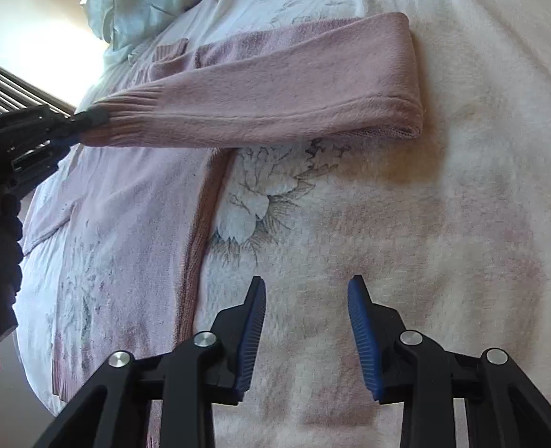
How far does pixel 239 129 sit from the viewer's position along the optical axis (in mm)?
201

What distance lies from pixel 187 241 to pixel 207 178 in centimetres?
5.7

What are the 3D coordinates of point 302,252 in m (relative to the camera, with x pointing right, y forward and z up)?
(0.018, 0.190, -0.018)

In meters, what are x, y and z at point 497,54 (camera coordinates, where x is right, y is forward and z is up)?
(0.162, 0.142, 0.126)

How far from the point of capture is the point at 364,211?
17.6cm

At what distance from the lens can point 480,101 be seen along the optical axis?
5.83 inches

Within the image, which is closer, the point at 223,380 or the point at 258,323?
the point at 223,380

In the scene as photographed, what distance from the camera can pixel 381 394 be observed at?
0.066 metres

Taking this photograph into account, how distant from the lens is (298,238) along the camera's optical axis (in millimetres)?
194

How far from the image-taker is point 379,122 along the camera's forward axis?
16.0 centimetres

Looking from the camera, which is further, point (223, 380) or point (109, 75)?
point (109, 75)

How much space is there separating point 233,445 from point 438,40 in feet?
1.190

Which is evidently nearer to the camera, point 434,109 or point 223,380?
point 223,380

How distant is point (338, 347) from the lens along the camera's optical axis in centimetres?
16.3

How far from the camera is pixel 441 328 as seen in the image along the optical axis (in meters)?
0.134

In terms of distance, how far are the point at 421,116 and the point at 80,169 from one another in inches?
26.77

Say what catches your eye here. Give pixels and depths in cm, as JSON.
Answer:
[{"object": "bed", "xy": [520, 122], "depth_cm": 12.9}]

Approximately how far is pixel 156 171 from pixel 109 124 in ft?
0.346
